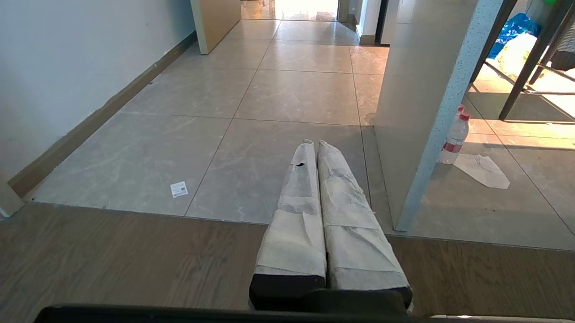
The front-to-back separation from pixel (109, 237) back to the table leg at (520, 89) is 44 cm.
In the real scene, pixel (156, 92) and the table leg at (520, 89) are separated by 188 cm, point to point.
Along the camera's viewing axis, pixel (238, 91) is 169 cm out.
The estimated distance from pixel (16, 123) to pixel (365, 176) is 128 cm.
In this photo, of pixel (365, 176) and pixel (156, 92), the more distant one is pixel (156, 92).
